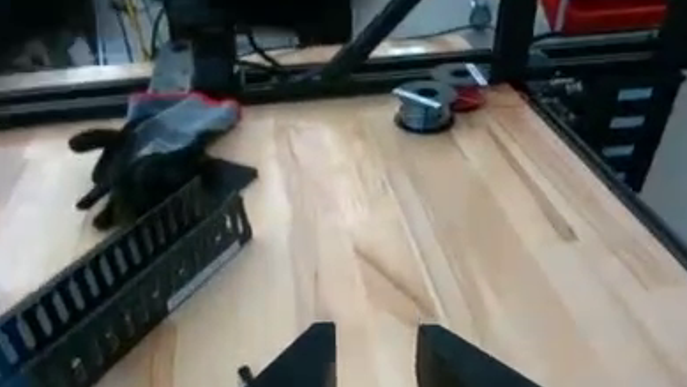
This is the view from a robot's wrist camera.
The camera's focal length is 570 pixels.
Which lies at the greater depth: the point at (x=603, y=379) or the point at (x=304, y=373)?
The point at (x=603, y=379).
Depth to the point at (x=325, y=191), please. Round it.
54 centimeters.
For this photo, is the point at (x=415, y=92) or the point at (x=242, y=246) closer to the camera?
The point at (x=242, y=246).
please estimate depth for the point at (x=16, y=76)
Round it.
79 centimeters.
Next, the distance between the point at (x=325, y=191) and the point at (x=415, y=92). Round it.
18 centimeters.
